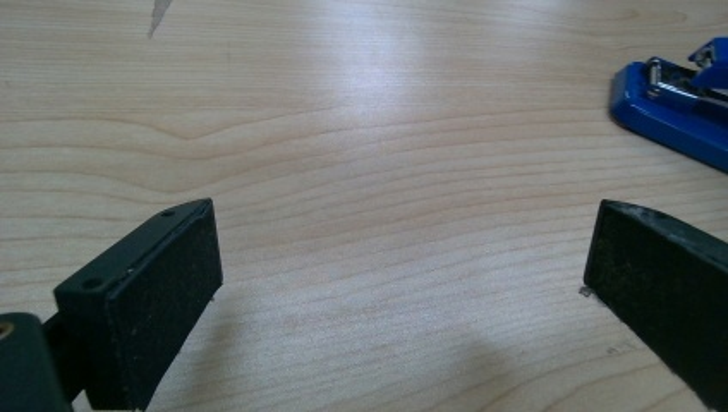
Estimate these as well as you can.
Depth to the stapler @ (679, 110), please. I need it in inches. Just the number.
6.7
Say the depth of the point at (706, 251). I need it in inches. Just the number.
2.4
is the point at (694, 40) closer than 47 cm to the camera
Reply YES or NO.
YES
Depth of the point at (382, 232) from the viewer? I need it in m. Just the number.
0.128
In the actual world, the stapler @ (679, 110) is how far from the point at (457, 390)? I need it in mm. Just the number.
168
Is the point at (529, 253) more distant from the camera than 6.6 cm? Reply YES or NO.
YES
